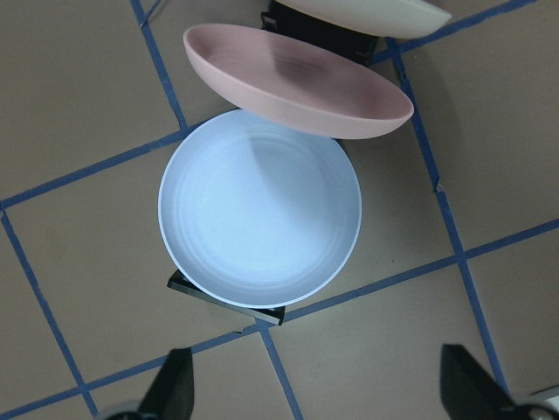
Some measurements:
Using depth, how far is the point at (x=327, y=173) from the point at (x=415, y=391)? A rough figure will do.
28 cm
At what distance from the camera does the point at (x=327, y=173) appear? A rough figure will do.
42 cm
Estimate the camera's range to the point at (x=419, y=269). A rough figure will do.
46 cm
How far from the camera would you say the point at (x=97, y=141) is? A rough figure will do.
45 cm
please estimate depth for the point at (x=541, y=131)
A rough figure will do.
44 cm
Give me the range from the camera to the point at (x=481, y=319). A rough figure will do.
46 cm
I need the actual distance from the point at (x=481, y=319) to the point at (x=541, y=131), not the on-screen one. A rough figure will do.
22 cm
